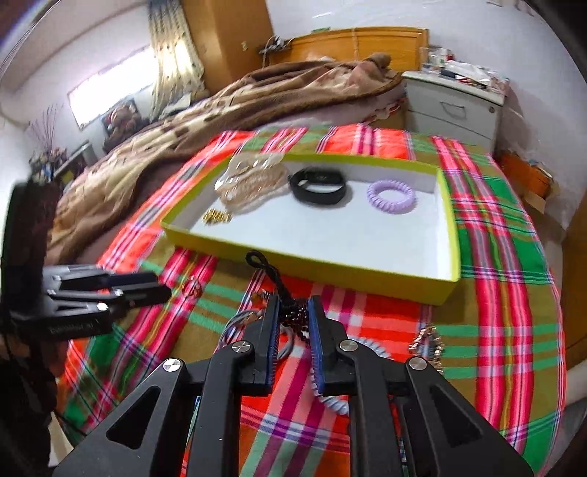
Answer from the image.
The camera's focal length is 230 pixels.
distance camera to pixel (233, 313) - 17 centimetres
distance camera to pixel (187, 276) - 21 centimetres
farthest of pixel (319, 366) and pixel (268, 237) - Pixel (268, 237)
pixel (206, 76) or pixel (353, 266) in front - Pixel (353, 266)
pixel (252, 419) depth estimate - 11 centimetres
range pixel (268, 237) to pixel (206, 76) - 257 centimetres
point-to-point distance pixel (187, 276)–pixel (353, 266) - 16 centimetres
